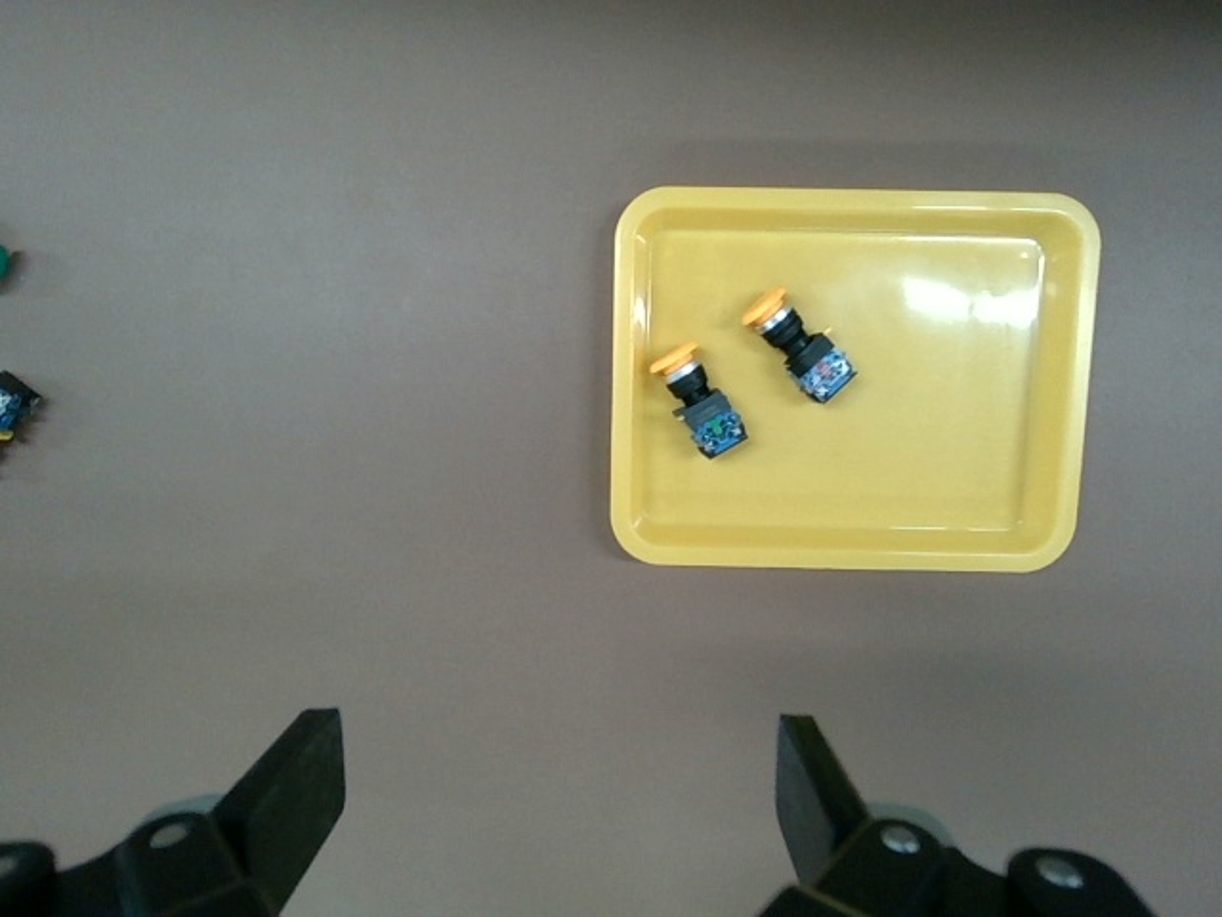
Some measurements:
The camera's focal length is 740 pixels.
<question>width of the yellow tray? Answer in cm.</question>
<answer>33.6 cm</answer>
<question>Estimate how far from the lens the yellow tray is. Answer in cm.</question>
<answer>55.6 cm</answer>
